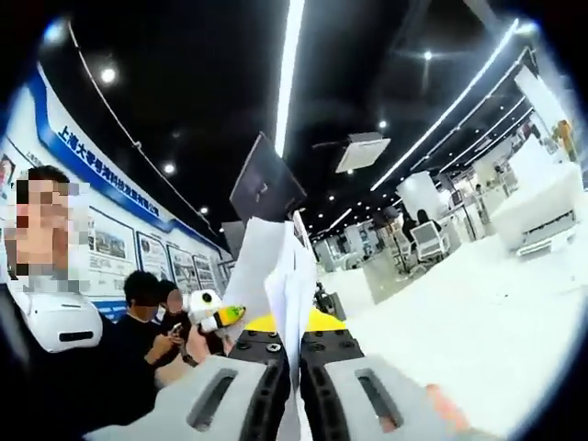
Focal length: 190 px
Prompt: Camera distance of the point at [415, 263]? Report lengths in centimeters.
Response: It's roughly 349.0 cm from the lens.

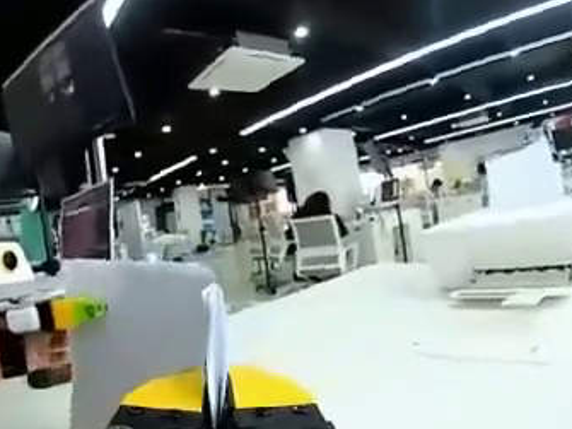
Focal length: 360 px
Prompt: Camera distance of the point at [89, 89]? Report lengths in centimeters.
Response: It's roughly 75.8 cm from the lens.

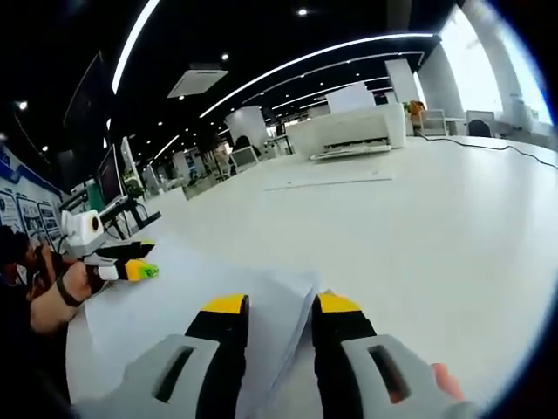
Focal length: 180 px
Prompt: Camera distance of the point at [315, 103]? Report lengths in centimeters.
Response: It's roughly 511.8 cm from the lens.

